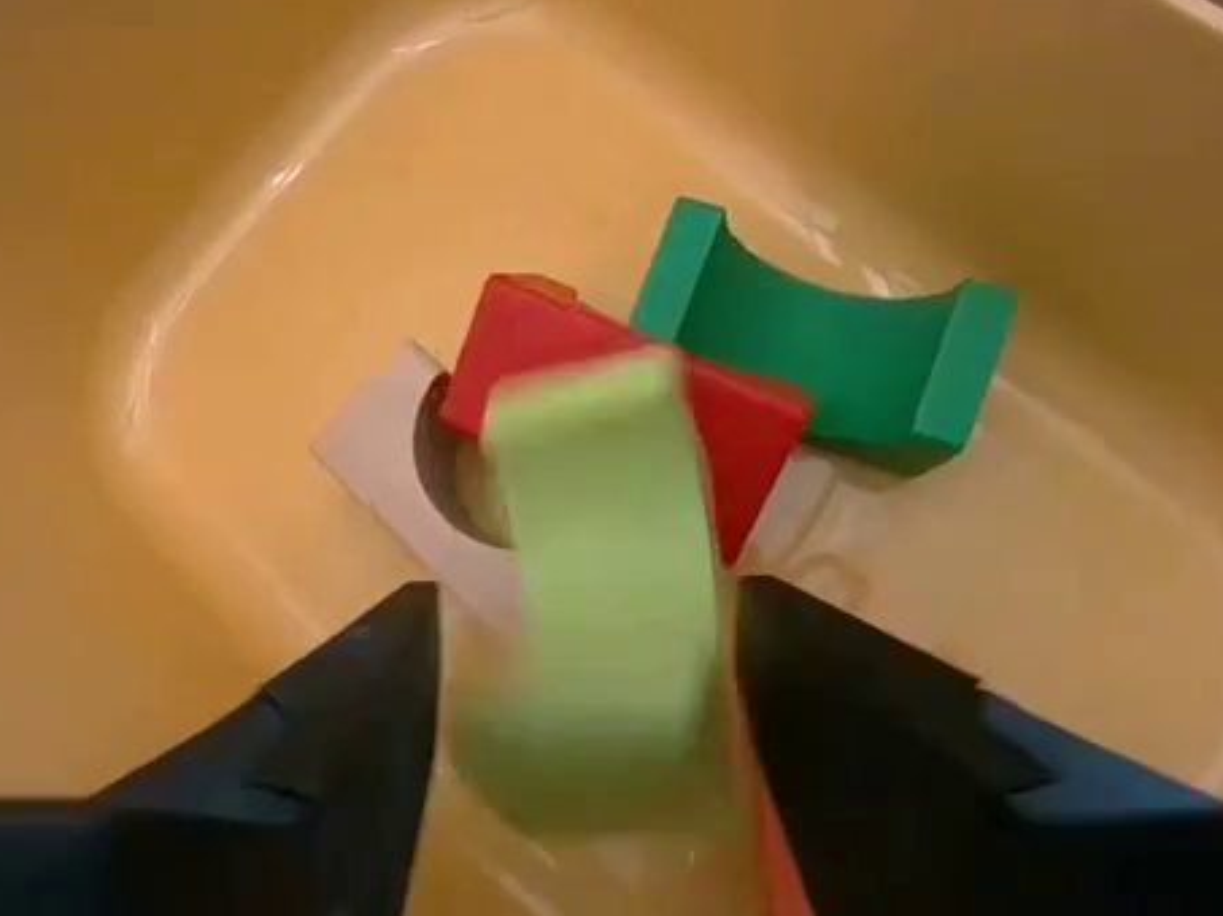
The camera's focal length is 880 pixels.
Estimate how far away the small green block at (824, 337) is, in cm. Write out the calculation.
Actual size ≈ 6.0 cm
Endpoints: (647, 278), (985, 391)
Apparent size = √((985 - 647)² + (391 - 278)²) = 356 px
Distance from the camera = focal length × actual size / apparent size = 880 × 6.0 / 356 = 14.8 cm
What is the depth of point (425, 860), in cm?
17.3
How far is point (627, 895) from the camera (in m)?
0.171
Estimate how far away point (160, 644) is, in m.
0.178
